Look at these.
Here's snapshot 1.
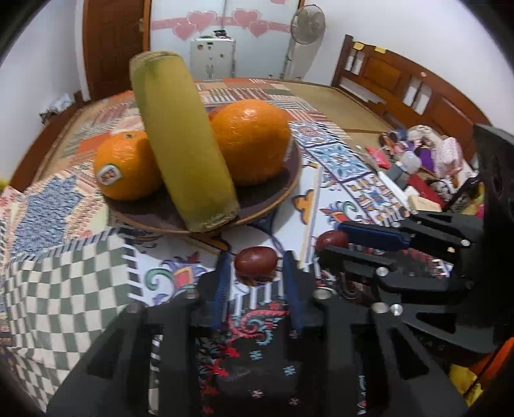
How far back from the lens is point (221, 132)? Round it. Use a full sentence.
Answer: Judging by eye, point (221, 132) is 12 centimeters from the camera.
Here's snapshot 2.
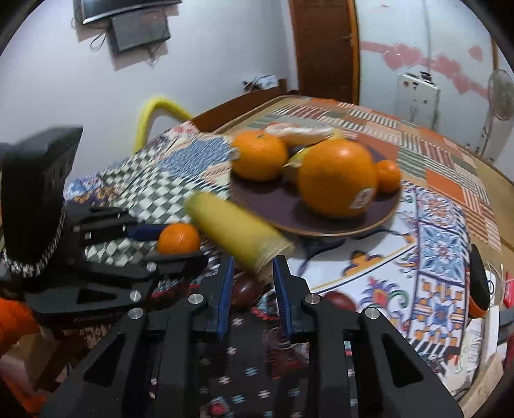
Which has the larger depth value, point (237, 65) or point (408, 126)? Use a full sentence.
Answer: Of point (237, 65) and point (408, 126), the one sitting further away is point (237, 65).
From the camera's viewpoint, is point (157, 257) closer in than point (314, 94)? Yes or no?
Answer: Yes
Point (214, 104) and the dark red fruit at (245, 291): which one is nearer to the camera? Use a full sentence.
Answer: Looking at point (214, 104) and the dark red fruit at (245, 291), what sits nearer the lens is the dark red fruit at (245, 291).
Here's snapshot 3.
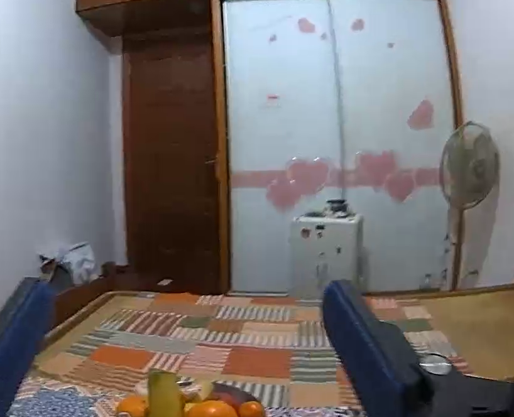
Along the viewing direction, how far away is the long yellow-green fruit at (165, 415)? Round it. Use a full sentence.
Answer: The depth at the long yellow-green fruit at (165, 415) is 38 centimeters.
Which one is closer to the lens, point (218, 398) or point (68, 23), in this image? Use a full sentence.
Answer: Of point (218, 398) and point (68, 23), the one in front from the camera's view is point (218, 398).
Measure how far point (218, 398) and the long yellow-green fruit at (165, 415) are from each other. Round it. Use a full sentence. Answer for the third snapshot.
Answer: distance from point (218, 398) to the long yellow-green fruit at (165, 415) is roughly 9 centimeters
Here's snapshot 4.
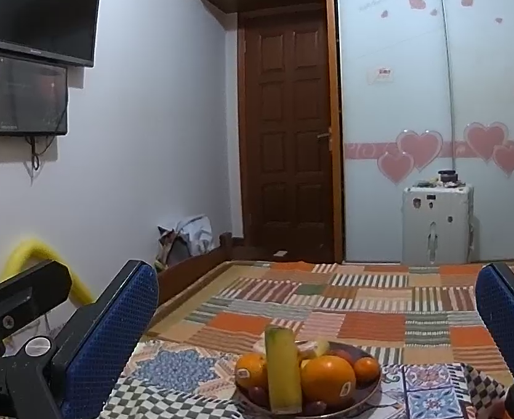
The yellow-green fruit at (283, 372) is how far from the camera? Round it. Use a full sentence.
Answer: The camera sees the yellow-green fruit at (283, 372) at a depth of 41 centimeters.
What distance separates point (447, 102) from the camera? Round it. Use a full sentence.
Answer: Point (447, 102) has a depth from the camera of 201 centimeters.
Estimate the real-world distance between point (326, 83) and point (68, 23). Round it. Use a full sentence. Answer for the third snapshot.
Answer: A string stretched from point (326, 83) to point (68, 23) would measure 177 centimeters.
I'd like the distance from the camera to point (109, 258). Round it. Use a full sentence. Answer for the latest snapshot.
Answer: In camera coordinates, point (109, 258) has a depth of 184 centimeters.
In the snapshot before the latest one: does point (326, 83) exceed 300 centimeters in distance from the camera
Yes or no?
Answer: No
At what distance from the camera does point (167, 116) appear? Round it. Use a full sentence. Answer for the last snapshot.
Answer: From where the picture was taken, point (167, 116) is about 233 centimeters away.
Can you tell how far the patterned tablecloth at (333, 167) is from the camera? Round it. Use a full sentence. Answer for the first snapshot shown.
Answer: The camera is separated from the patterned tablecloth at (333, 167) by 22 centimeters.
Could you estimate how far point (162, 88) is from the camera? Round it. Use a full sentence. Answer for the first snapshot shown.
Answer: Judging by eye, point (162, 88) is 8 centimeters from the camera.
